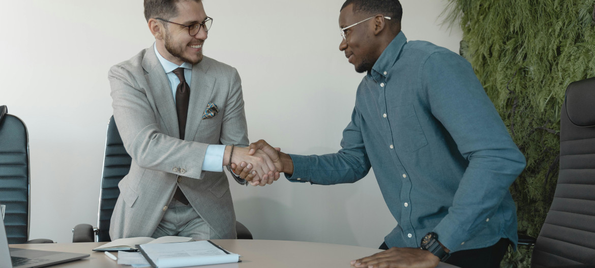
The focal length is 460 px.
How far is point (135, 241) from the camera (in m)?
1.545
